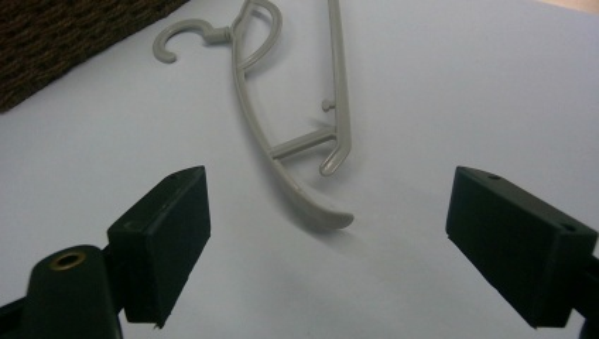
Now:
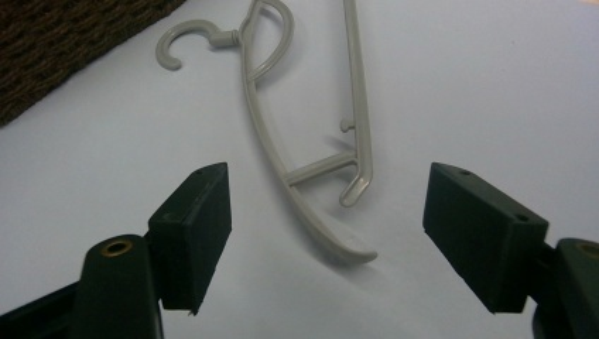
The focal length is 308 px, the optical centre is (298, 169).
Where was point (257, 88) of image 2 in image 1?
[246, 77]
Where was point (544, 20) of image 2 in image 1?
[516, 18]
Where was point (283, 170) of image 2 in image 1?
[267, 145]
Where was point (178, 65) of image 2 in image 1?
[173, 58]
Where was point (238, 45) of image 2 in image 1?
[229, 41]
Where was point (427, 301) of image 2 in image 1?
[403, 263]
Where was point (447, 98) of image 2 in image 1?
[424, 84]
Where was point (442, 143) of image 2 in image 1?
[420, 123]
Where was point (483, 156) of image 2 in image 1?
[458, 133]
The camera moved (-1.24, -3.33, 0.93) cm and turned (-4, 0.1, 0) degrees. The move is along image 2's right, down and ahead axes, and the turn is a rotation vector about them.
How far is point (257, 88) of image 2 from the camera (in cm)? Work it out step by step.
Match in image 1: (246, 77)
Lens distortion: small
Without the rotation = (246, 77) rotated by (4, -0.1, 0) degrees = (244, 53)
Shift in y = 53 − 88 = -35 px
Pixels from centre = 53 − 169 = -116 px
Depth = (focal length × move down − pixels from centre × move ahead) ÷ shift = (308 × (-3.33) − (-116) × 0.93) ÷ (-35) = (-1025.64 − (-107.88)) ÷ (-35) = -917.76 ÷ (-35) = 26.2 cm
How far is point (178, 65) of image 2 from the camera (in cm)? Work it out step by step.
Match in image 1: (173, 58)
Lens distortion: small
Without the rotation = (173, 58) rotated by (4, -0.1, 0) degrees = (169, 33)
Shift in y = 33 − 65 = -32 px
Pixels from centre = 33 − 169 = -136 px
Depth = (focal length × move down − pixels from centre × move ahead) ÷ shift = (308 × (-3.33) − (-136) × 0.93) ÷ (-32) = (-1025.64 − (-126.48)) ÷ (-32) = -899.16 ÷ (-32) = 28.1 cm
